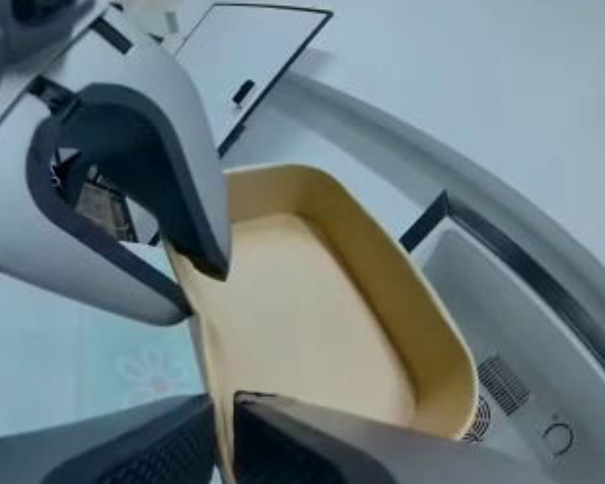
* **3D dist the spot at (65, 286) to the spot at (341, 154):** 46.0 in
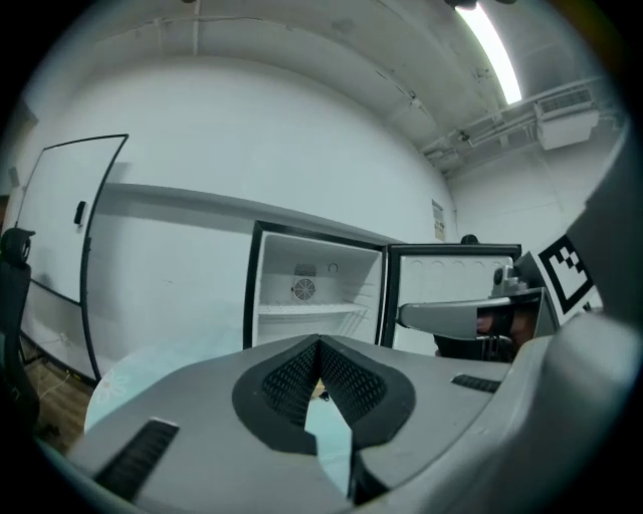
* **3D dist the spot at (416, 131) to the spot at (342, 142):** 53.5 in
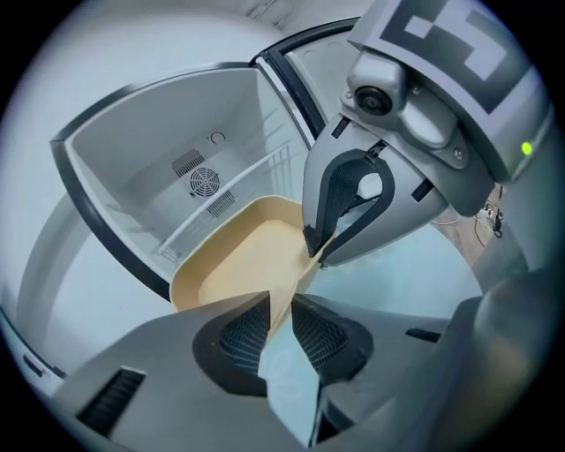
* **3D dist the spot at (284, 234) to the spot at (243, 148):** 13.6 in
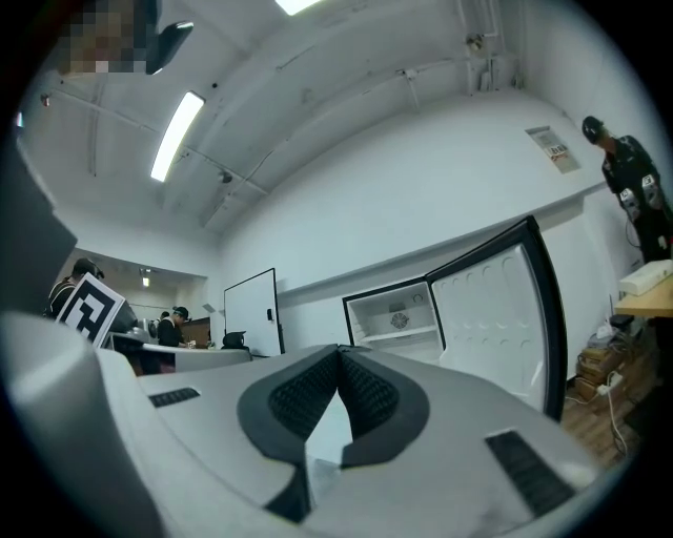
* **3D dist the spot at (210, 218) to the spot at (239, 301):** 74.7 in
